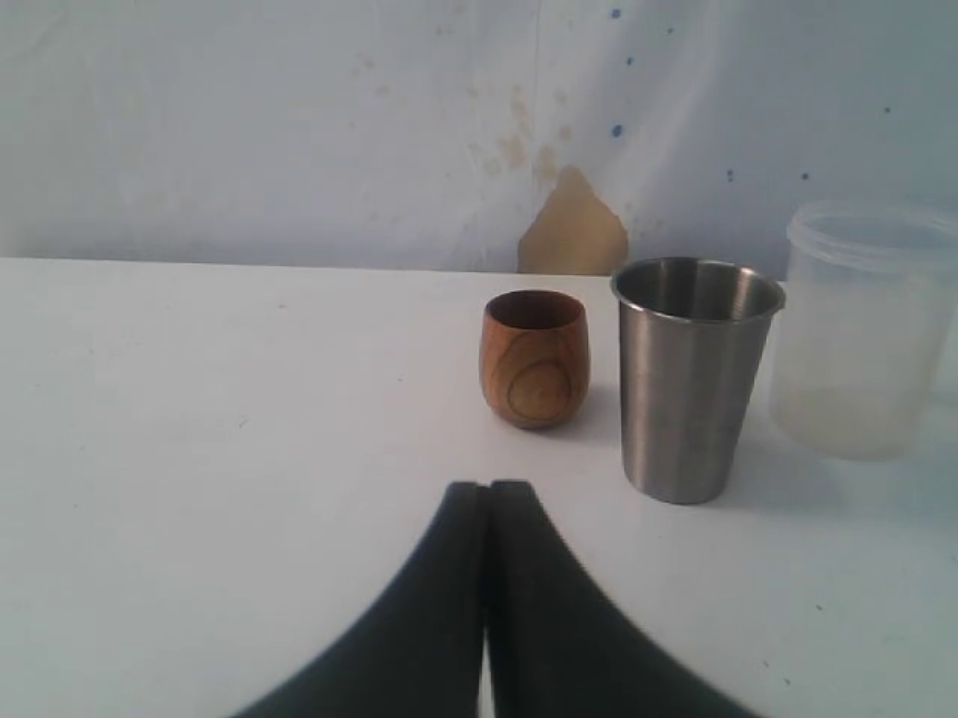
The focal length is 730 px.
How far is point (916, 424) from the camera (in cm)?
46.8
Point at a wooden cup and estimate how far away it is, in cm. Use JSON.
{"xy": [535, 358], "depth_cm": 45.9}
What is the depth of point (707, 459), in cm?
41.0
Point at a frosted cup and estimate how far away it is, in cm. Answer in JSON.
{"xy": [861, 329], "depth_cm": 42.8}
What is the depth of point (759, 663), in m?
0.328
